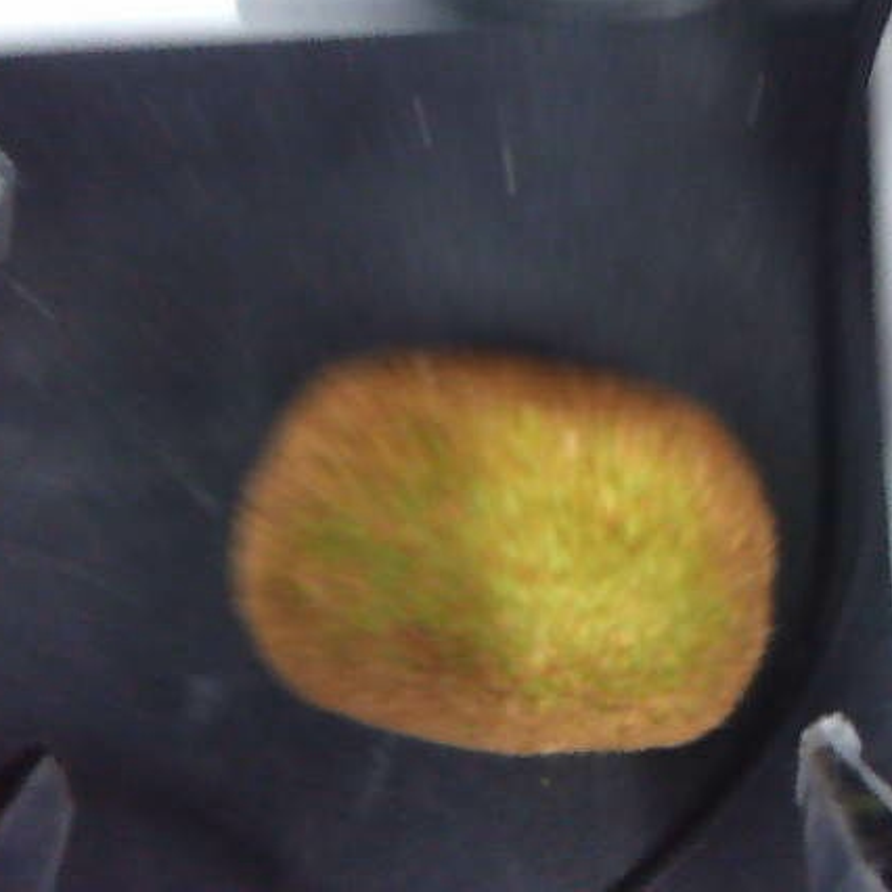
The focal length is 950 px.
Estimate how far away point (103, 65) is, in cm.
18.3
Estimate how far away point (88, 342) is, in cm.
17.3
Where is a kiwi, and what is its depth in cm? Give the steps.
Pixel: (499, 555)
Edge pixels: (489, 749), (519, 359)
Size in the image = sqrt((519 - 489)^2 + (749 - 359)^2) = 391 px
Actual size ≈ 5.0 cm
Depth = focal length * actual size / size in the image = 950 * 5.0 / 391 = 12.1 cm
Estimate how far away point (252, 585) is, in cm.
12.8
